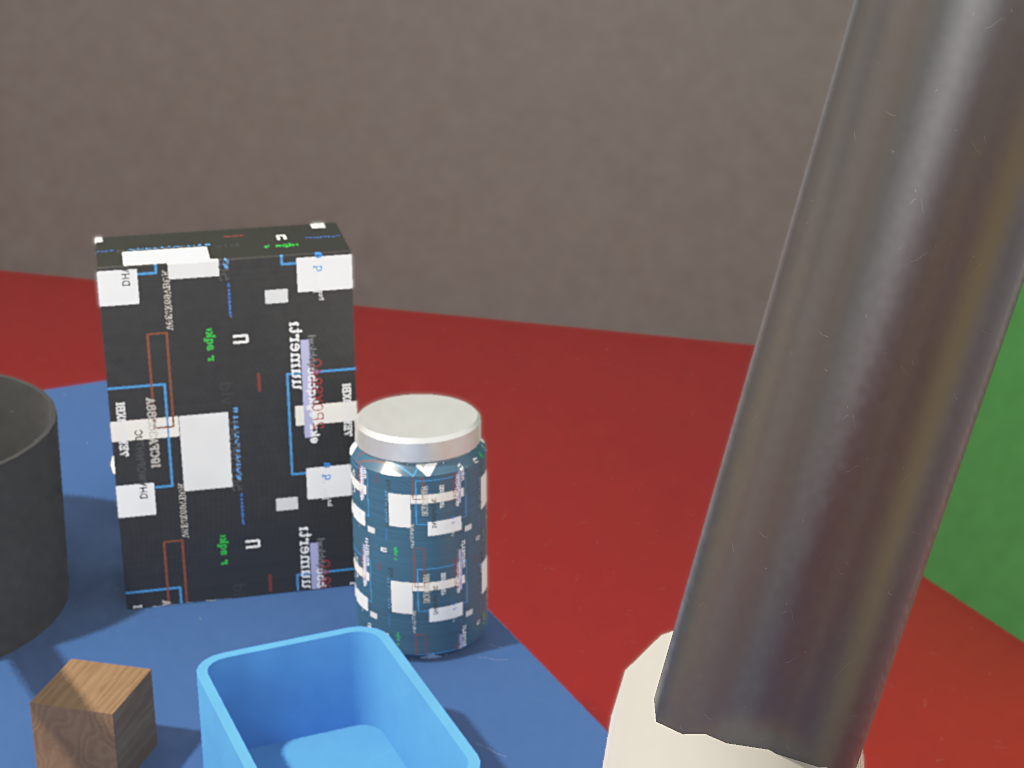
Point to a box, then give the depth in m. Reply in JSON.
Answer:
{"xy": [230, 410], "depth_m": 1.014}

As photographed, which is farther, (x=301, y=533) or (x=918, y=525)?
(x=301, y=533)

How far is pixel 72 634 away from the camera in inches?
39.98

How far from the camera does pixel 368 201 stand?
340.8 centimetres

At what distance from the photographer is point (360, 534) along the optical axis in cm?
97.4

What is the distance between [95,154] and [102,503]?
2.496 meters

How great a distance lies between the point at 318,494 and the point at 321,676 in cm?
16.9

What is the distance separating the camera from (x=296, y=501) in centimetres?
104.4

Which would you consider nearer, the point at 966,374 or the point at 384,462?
the point at 966,374

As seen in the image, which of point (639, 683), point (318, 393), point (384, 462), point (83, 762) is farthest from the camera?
point (318, 393)

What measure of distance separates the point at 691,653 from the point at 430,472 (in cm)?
47.1

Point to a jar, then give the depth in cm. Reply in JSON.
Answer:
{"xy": [420, 523], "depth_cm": 95.2}

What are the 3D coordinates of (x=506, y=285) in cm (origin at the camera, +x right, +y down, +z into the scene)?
(-1.1, -19.0, 338.1)

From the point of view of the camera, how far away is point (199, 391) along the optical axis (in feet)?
3.299

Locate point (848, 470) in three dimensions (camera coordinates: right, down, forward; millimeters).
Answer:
(85, 22, 443)

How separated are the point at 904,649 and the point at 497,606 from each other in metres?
0.525

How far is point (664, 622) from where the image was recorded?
227.2 cm

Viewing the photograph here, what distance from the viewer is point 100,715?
2.799 ft

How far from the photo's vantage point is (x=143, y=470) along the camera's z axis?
3.328 feet
